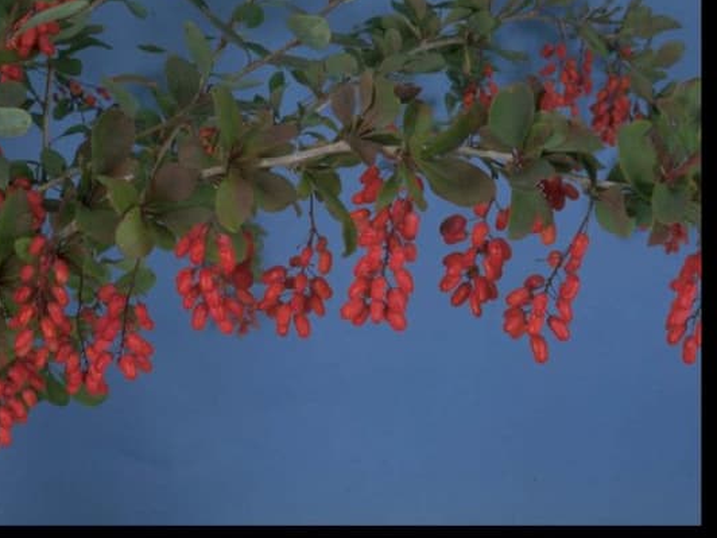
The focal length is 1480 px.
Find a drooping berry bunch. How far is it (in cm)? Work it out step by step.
Position in the image: (382, 256)
Edge pixels: (378, 167), (379, 322)
Size in the image = sqrt((379 - 378)**2 + (322 - 167)**2) = 155 px
Physical size ~ 5.2 cm
Depth = focal length * physical size / size in the image = 1480 * 5.2 / 155 = 49.7 cm
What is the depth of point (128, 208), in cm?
45.3
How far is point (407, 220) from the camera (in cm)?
48.1
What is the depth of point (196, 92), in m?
0.565
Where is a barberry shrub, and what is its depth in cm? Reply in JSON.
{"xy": [214, 178], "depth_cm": 47.5}
